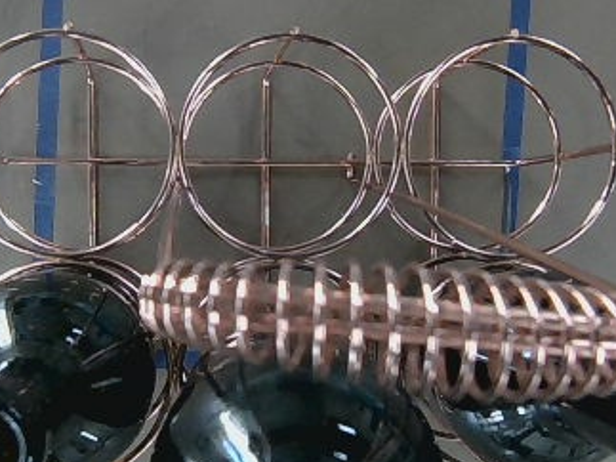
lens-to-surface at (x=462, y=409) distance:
305 millimetres
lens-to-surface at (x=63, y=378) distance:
244 millimetres
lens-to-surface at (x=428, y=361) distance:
132 millimetres
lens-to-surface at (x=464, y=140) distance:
459 millimetres
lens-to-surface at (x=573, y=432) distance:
278 millimetres
